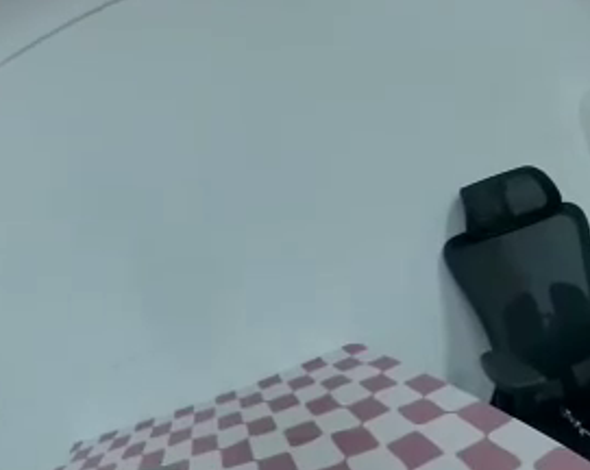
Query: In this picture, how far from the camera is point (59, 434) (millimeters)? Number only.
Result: 730
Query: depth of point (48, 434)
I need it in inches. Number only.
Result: 28.2
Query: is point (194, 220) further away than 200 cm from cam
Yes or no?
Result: No
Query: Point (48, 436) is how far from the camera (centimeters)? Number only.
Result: 71.5
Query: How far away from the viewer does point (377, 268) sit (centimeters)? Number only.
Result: 110.0
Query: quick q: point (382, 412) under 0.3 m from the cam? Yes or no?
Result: No
